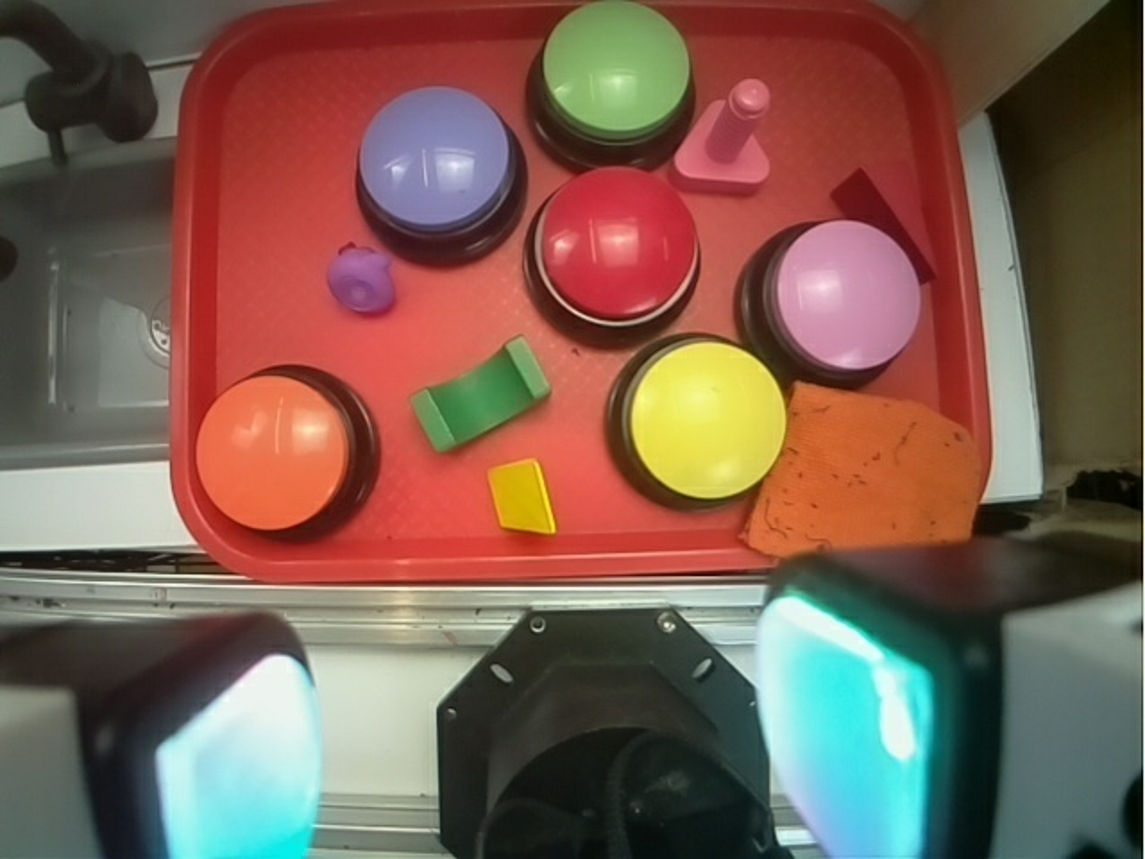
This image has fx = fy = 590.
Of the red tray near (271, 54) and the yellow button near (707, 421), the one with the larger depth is the red tray.
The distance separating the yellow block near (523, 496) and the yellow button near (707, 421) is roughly 3.5 in.
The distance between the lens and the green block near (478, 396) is 11.3 in.
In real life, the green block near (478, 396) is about 2.4 in long.
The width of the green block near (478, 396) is 1.2 in.
